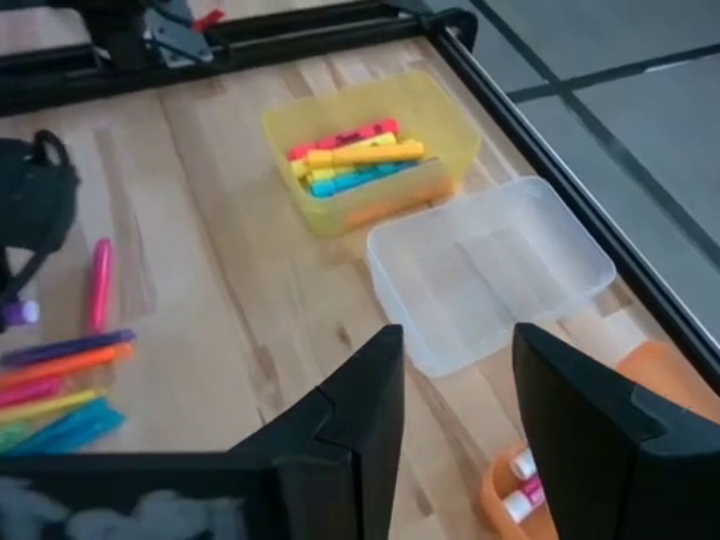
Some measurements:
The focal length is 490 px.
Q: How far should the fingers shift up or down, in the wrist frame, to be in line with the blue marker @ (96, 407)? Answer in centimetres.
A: 16.5 centimeters down.
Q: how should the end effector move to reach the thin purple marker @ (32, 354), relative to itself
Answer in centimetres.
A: 30.5 centimeters left, 13.5 centimeters down and 22.3 centimeters forward.
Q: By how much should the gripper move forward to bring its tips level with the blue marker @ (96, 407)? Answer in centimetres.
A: Roughly 19.9 centimeters.
